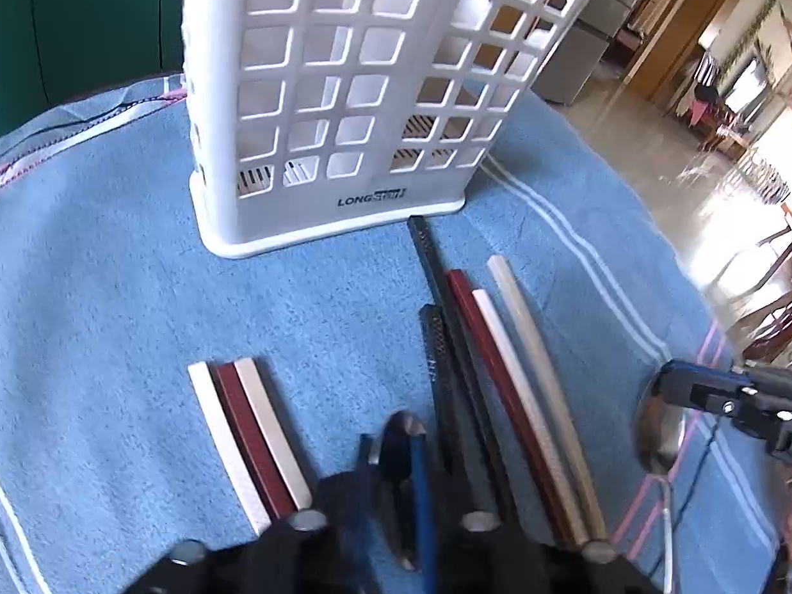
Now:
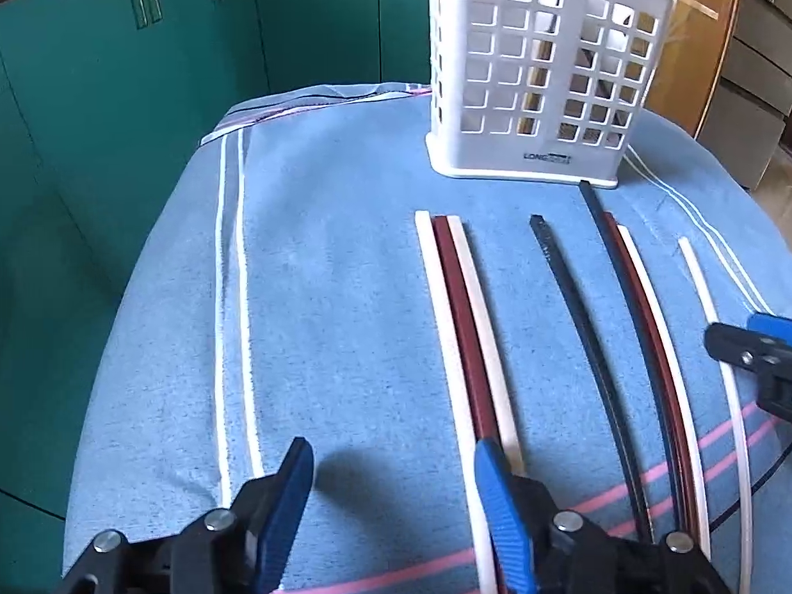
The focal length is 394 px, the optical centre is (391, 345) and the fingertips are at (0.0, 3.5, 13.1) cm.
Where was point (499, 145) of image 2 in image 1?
[300, 198]
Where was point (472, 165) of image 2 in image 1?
[260, 234]
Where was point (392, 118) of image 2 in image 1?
[142, 154]
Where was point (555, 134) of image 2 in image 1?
[386, 166]
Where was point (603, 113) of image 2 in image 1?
[462, 126]
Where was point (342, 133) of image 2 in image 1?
[76, 204]
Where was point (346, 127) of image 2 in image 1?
[80, 189]
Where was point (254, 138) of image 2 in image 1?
out of view
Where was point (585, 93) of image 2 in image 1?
[440, 102]
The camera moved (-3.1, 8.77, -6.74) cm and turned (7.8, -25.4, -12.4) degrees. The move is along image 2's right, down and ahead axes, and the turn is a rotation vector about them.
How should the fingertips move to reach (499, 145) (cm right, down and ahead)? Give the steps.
Same point in image 1: (300, 198)
Lens distortion: too large to triangulate
Estimated depth ≈ 21.7 cm
Right of the camera ≈ 6.8 cm
Down from the camera ≈ -12.5 cm
From the fingertips = (right, down, depth) − fingertips = (6.8, -12.5, 21.7) − (0.0, 3.5, 13.1) = (6.8, -16.0, 8.6) cm
Between the fingers? no
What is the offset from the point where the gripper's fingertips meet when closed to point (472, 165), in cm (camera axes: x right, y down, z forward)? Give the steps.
Same point in image 1: (260, 234)
Lens distortion: too large to triangulate
Estimated depth ≈ 23.1 cm
Right of the camera ≈ 5.2 cm
Down from the camera ≈ -11.6 cm
From the fingertips = (right, down, depth) − fingertips = (5.2, -11.6, 23.1) − (0.0, 3.5, 13.1) = (5.2, -15.1, 10.0) cm
Between the fingers? no
